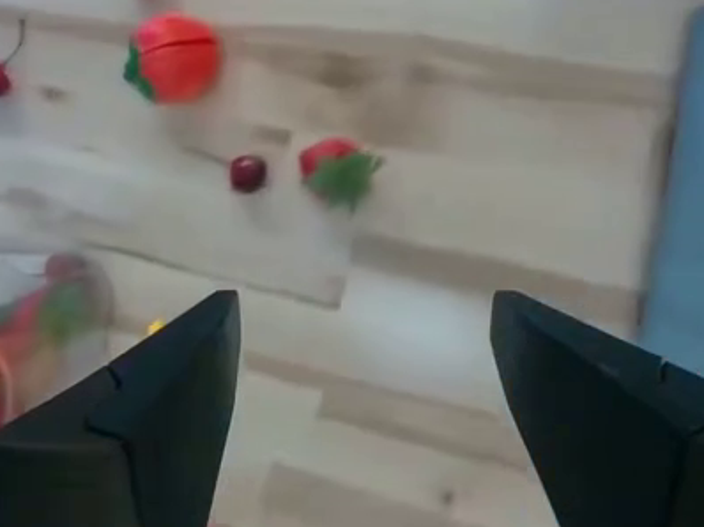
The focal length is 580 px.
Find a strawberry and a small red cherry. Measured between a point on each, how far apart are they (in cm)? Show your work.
Strawberry: pixel (338, 167), depth ≈ 27.2 cm
Small red cherry: pixel (248, 165), depth ≈ 29.8 cm
Gap across the image ≈ 4.6 cm
Depth gap = 29.8 - 27.2 = 2.6 cm
Distance = √(gap across the image² + depth gap²) = √(4.6² + 2.6²) = 5.3 cm
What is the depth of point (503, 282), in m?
0.282
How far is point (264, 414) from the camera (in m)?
0.311
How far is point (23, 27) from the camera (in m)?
0.352
